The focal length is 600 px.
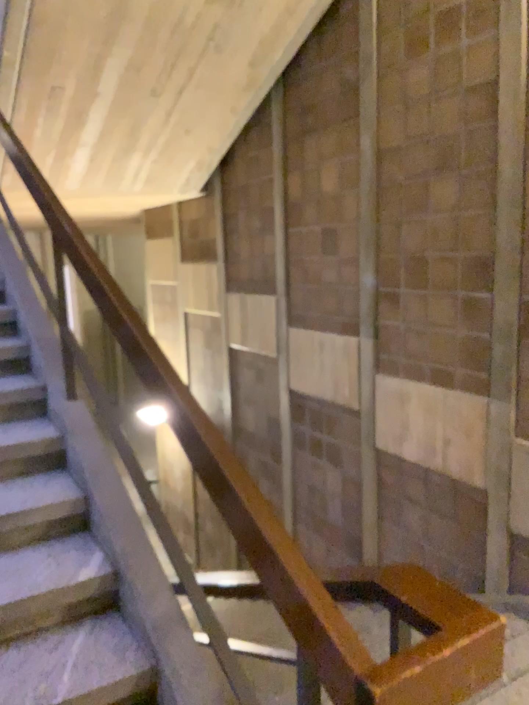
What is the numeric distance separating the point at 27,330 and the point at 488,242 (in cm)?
266

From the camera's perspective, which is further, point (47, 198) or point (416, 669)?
point (47, 198)

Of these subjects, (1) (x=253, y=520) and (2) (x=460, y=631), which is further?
(1) (x=253, y=520)

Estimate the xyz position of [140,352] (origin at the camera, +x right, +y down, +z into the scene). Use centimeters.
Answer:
(-35, 2, 168)

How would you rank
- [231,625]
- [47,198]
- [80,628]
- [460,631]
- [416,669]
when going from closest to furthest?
[416,669]
[460,631]
[80,628]
[47,198]
[231,625]

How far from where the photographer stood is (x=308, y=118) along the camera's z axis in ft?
16.4

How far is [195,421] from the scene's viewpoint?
1.46 metres

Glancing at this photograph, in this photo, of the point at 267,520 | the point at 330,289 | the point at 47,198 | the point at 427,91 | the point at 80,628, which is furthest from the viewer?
the point at 330,289

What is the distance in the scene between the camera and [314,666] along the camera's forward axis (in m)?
1.06

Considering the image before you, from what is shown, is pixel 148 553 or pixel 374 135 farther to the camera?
pixel 374 135

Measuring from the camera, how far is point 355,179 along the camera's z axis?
451 centimetres

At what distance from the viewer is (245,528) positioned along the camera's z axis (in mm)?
1247

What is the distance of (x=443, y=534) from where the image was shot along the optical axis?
415 centimetres

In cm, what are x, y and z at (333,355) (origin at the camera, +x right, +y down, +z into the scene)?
(59, 9, 499)

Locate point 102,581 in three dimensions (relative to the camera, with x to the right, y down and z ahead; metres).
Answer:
(-0.54, 0.79, 1.99)

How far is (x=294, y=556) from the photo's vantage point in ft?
3.68

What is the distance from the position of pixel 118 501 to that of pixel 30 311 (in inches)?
55.3

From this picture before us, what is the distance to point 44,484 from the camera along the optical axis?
91.0 inches

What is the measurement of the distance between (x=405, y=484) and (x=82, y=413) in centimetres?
278

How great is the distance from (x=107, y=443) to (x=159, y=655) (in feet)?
2.51

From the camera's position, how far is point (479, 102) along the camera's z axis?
352cm

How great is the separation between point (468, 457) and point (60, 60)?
12.9 ft

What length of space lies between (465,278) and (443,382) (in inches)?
28.5
